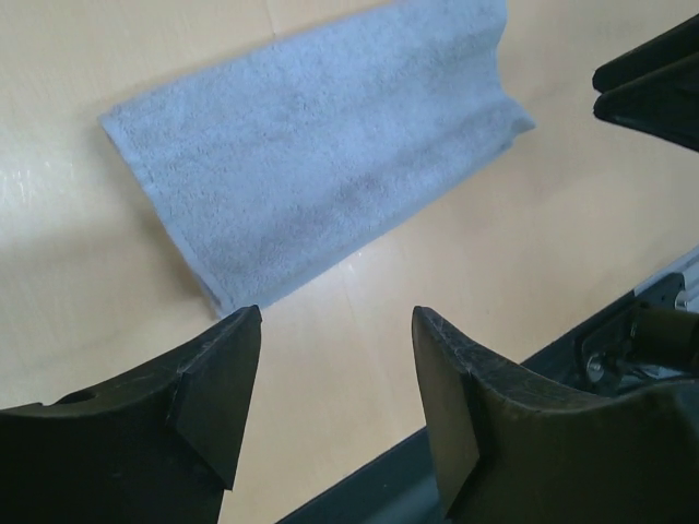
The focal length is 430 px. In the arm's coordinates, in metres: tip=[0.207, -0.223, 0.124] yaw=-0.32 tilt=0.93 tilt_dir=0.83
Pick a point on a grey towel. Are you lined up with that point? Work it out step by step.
Grey towel: pixel (280, 157)
Spot straight below the gripper: (246, 283)
Gap right in the picture: about 0.021 m
Gap up in the picture: about 0.074 m
Picture right, in the arm's axes = (cos(yaw), sin(yaw)) = (cos(-0.32), sin(-0.32)) = (0.949, -0.315)
Picture up, in the arm's axes = (-sin(yaw), cos(yaw)) = (0.315, 0.949)
Move = gap right * picture right + gap up * picture up = 0.021 * (0.949, -0.315) + 0.074 * (0.315, 0.949) = (0.043, 0.064) m
New position = tip + move = (0.207, -0.223) + (0.043, 0.064) = (0.250, -0.159) m
Length of the move = sqrt(0.043^2 + 0.064^2) = 0.077 m
Lined up (within 0.02 m)? 0.077 >= 0.02, so no
